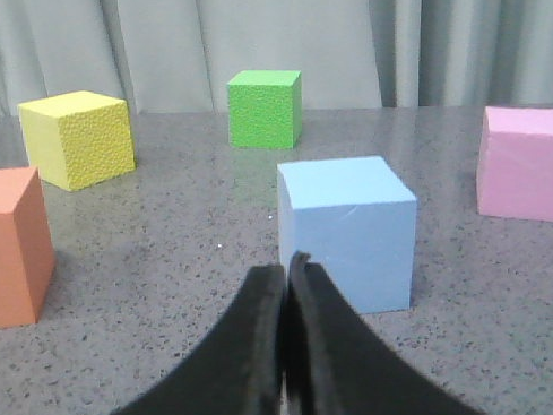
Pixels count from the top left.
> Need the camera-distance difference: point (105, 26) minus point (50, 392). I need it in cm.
Roughly 37.2 cm.
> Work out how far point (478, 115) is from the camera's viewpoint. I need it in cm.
Its depth is about 59.2 cm.
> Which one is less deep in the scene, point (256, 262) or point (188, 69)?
Point (256, 262) is the nearer one.
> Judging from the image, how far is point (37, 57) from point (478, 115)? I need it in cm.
Roughly 49.5 cm in a straight line.
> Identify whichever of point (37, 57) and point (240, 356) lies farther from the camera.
The farther one is point (37, 57).
